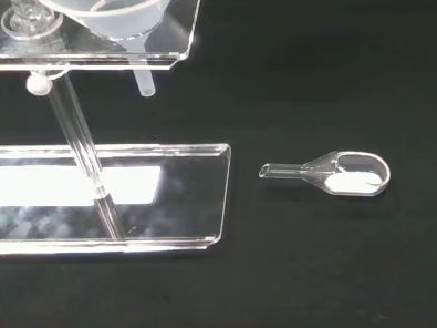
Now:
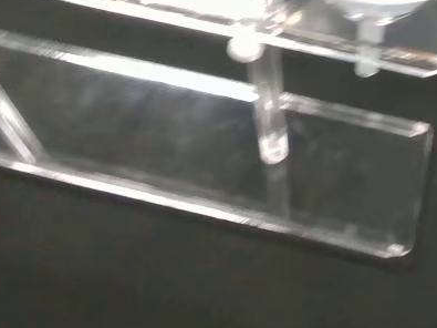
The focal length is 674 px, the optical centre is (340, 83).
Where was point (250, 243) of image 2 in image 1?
[88, 263]
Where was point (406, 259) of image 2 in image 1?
[218, 247]
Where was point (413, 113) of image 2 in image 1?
[215, 139]
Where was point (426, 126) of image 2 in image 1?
[225, 146]
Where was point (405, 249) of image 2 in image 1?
[215, 238]
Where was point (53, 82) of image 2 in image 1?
out of view
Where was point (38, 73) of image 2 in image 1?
out of view
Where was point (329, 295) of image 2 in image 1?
[159, 285]
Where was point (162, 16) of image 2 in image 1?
out of view
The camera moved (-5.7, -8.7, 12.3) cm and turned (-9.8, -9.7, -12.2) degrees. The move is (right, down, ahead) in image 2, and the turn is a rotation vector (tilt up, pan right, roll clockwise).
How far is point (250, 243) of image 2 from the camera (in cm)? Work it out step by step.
Same point in image 1: (88, 263)
Lens distortion: small
With the camera's turn undone = (88, 263) rotated by (9.8, 9.7, 12.2) degrees = (197, 98)
Parallax in y = 98 − 243 = -145 px
Pixels from centre = 98 − 83 = 15 px
Depth = (focal length × move down − pixels from centre × move ahead) / parallax = (674 × (-8.7) − 15 × 12.3) / (-145) = (-5863.8 − 184.5) / (-145) = -6048.3 / (-145) = 41.7 cm
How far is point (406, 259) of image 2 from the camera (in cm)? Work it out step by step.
Same point in image 1: (218, 247)
Lens distortion: small
With the camera's turn undone = (218, 247) rotated by (9.8, 9.7, 12.2) degrees = (316, 111)
Parallax in y = 111 − 259 = -148 px
Pixels from centre = 111 − 83 = 28 px
Depth = (focal length × move down − pixels from centre × move ahead) / parallax = (674 × (-8.7) − 28 × 12.3) / (-148) = (-5863.8 − 344.4) / (-148) = -6208.2 / (-148) = 41.9 cm
